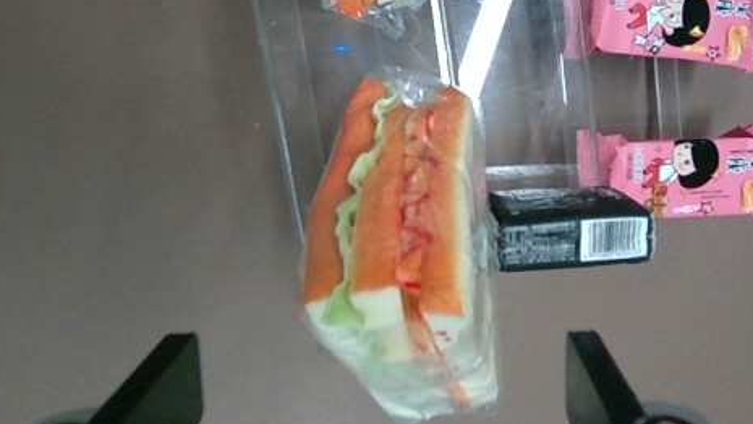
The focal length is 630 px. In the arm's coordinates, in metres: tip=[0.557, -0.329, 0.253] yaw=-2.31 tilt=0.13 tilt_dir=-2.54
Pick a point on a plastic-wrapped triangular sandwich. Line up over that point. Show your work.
Plastic-wrapped triangular sandwich: pixel (397, 245)
Where the gripper would land: (387, 322)
Gap right in the picture ≈ 0.004 m
Gap up in the picture ≈ 0.017 m
Picture right, in the arm's axes = (cos(yaw), sin(yaw)) = (cos(-2.31), sin(-2.31)) = (-0.674, -0.739)
Picture up, in the arm's axes = (-sin(yaw), cos(yaw)) = (0.739, -0.674)
Move = gap right × picture right + gap up × picture up = 0.004 × (-0.674, -0.739) + 0.017 × (0.739, -0.674) = (0.010, -0.014) m
Goal = tip + move = (0.557, -0.329) + (0.010, -0.014) = (0.567, -0.343) m
Distance to move = √(0.010² + (-0.014)²) = 0.017 m
Lined up before moving (within 0.02 m)? 0.017 < 0.02, so yes
